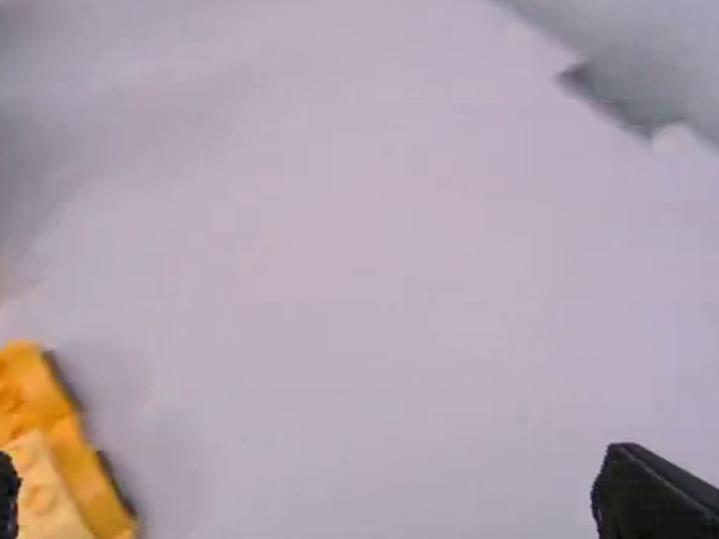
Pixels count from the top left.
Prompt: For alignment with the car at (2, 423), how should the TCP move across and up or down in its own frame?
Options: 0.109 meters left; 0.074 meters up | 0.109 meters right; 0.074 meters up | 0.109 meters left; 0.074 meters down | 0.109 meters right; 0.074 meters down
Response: 0.109 meters left; 0.074 meters down

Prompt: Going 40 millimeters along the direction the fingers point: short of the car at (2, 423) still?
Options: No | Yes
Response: Yes

